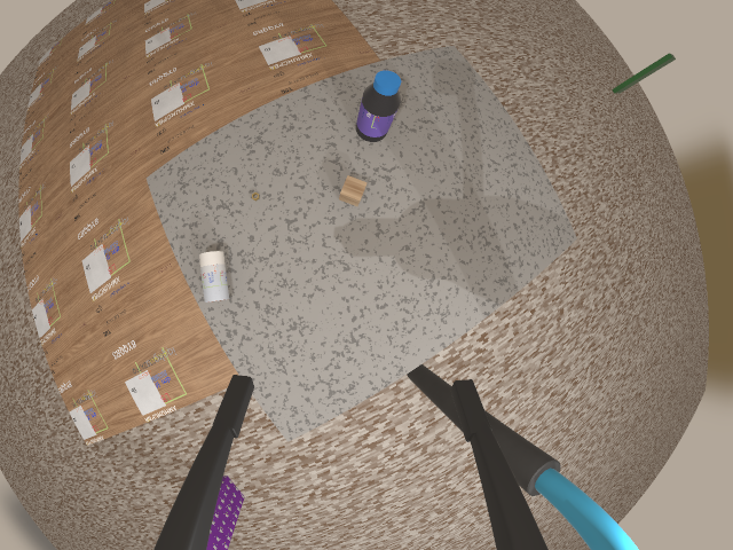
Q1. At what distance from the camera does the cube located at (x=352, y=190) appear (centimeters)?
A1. 34.7 centimeters

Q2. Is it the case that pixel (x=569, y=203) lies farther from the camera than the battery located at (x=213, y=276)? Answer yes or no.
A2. yes

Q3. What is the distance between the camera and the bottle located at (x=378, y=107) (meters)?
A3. 0.297 meters

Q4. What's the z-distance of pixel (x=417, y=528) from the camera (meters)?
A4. 1.220 meters

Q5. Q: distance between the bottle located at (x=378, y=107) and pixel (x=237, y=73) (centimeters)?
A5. 26.8 centimeters

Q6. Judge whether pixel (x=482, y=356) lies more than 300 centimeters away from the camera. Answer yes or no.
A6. no

